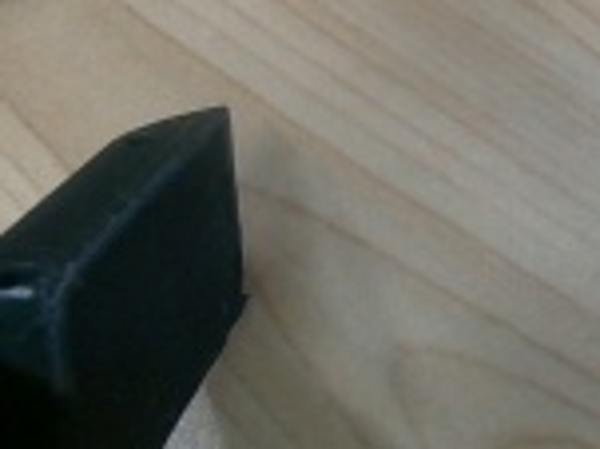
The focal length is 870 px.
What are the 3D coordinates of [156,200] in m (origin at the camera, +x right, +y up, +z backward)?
(-0.011, 0.002, -0.076)

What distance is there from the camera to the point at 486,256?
0.102m

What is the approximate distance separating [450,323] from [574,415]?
0.017 m

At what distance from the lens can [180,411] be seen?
0.082 m

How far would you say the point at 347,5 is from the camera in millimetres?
119

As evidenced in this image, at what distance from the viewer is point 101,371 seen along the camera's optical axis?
0.226 ft

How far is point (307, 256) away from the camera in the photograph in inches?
4.20

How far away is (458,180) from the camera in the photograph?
0.348ft

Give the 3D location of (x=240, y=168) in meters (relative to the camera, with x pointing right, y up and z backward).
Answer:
(-0.007, 0.007, -0.113)

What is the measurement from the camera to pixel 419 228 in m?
0.105

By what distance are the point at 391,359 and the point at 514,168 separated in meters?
0.028

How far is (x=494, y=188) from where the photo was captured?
0.344ft

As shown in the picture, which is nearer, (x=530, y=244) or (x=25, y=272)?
(x=25, y=272)

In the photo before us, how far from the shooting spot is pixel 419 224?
105 mm

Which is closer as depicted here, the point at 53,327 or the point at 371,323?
the point at 53,327

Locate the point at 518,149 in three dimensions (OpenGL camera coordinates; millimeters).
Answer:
(27, 9, -106)

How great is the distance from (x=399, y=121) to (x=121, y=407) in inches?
2.11

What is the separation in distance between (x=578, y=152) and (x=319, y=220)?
0.109ft

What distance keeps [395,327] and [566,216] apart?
24 millimetres
